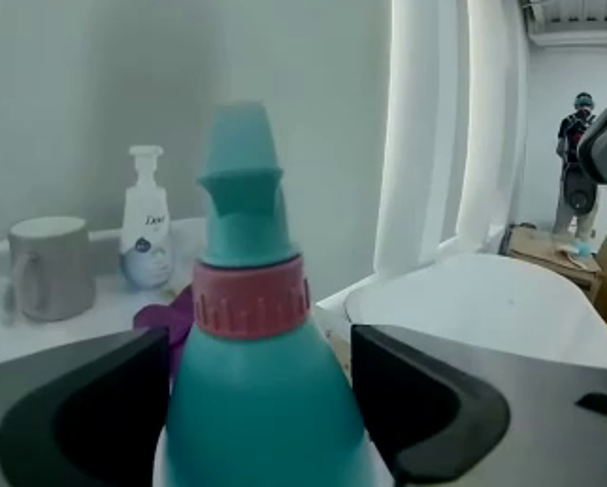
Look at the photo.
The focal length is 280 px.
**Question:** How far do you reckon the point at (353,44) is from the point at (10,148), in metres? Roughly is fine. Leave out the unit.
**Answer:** 0.88

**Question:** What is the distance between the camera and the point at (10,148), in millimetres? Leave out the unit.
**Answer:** 287

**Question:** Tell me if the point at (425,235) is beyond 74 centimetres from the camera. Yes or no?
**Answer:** yes

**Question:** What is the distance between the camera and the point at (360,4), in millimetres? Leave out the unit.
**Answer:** 690

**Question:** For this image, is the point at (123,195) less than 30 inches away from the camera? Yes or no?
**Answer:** yes

